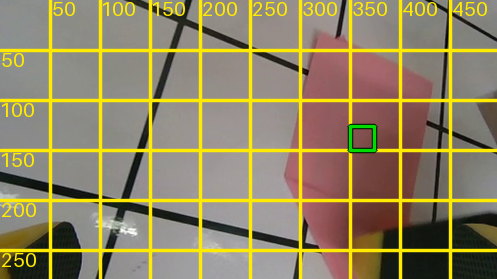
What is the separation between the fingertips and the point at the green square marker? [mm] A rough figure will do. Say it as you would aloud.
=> One hundred sixty-seven millimetres.
